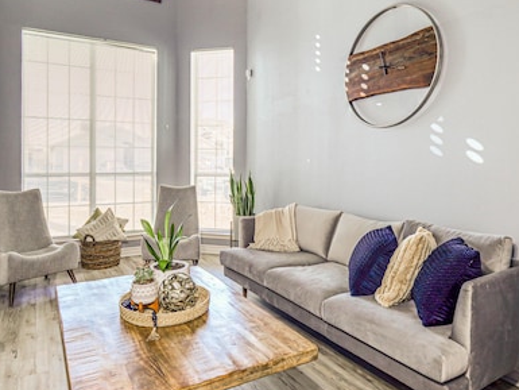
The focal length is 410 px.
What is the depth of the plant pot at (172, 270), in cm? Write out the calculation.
Edge pixels: (153, 274), (191, 264)
Actual span ≈ 21.0 cm
Span in the image = √((191 - 153)² + (274 - 264)²) = 39 px
Distance = focal length × actual span / span in the image = 410 × 21.0 / 39 = 220.8 cm
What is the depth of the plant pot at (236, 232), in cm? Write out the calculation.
Edge pixels: (235, 213), (232, 247)
Actual span ≈ 41.1 cm
Span in the image = √((235 - 232)² + (247 - 213)²) = 34 px
Distance = focal length × actual span / span in the image = 410 × 41.1 / 34 = 495.6 cm
